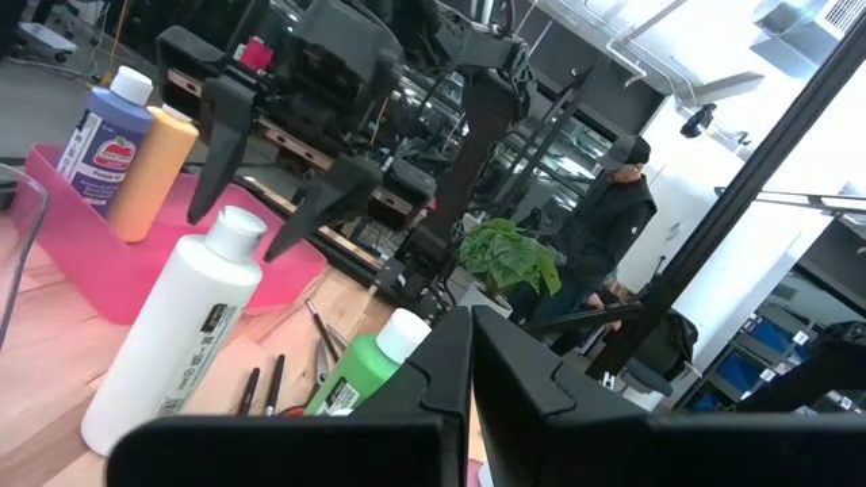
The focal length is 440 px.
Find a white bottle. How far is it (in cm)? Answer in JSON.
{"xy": [209, 279], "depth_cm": 23.4}
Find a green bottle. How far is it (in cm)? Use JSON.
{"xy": [376, 352], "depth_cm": 25.6}
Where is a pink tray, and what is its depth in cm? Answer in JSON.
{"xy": [112, 268], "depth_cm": 33.5}
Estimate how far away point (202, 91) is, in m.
0.251
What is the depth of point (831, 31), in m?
2.496
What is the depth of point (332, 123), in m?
0.282
